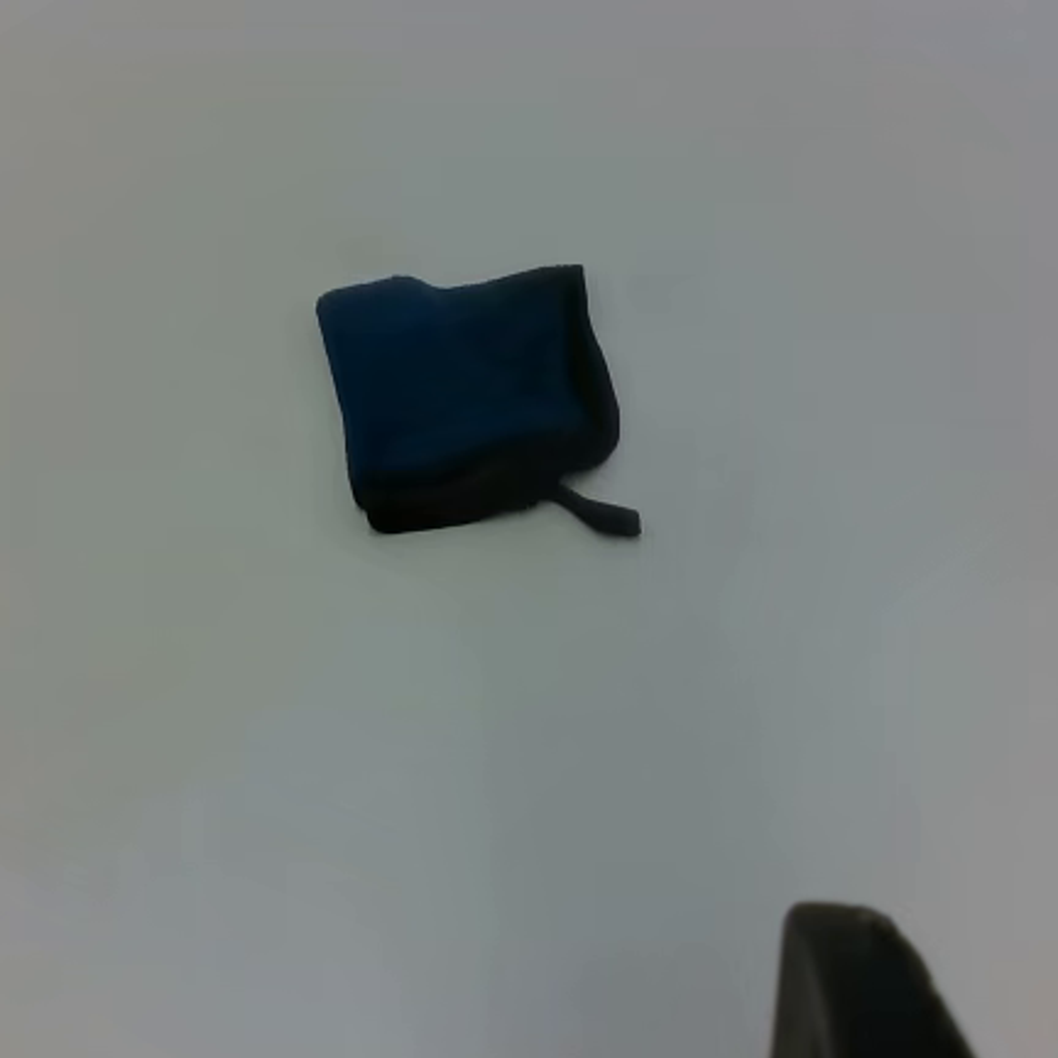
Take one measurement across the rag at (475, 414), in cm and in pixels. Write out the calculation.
Real span ≈ 10.5 cm
Endpoints: (346, 440), (610, 388)
Span in pixels = √((610 - 346)² + (440 - 388)²) = 269 px
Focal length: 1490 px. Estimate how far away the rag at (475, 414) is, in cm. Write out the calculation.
Distance from the camera = focal length × real span / span in pixels = 1490 × 10.5 / 269 = 58.2 cm
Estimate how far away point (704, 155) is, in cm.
66.0
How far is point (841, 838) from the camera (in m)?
0.492
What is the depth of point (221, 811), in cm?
51.1
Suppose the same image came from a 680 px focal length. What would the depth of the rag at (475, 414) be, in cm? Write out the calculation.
Distance from the camera = focal length × real span / span in pixels = 680 × 10.5 / 269 = 26.5 cm
